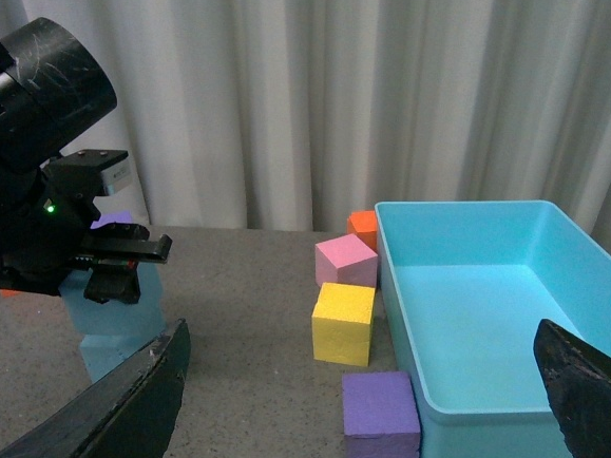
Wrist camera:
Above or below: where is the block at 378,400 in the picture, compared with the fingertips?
below
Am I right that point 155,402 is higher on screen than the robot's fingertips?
no
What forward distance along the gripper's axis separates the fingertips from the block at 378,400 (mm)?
154 millimeters
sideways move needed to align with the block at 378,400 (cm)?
right: 4.0 centimeters
